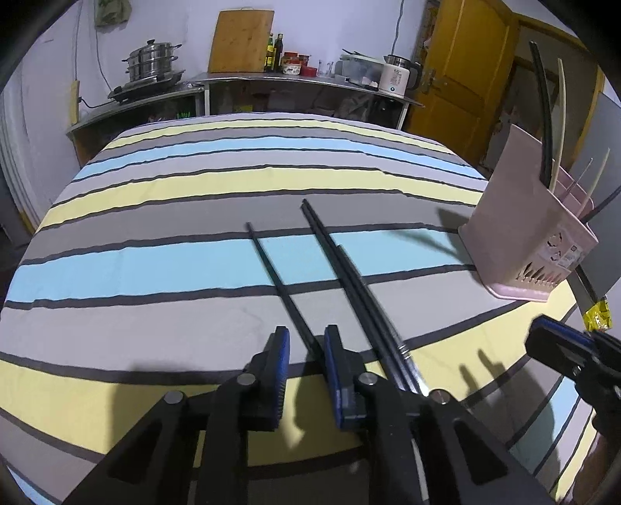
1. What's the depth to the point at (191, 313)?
5.0 inches
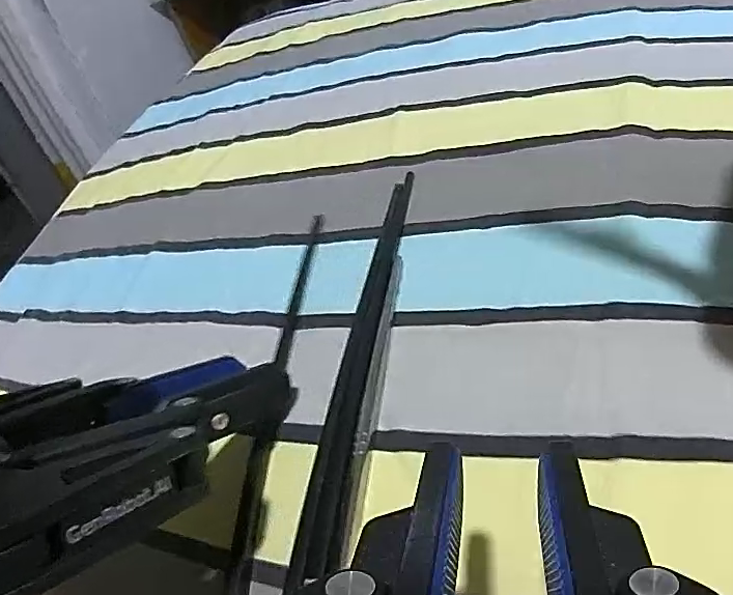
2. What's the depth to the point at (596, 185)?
9.8 inches
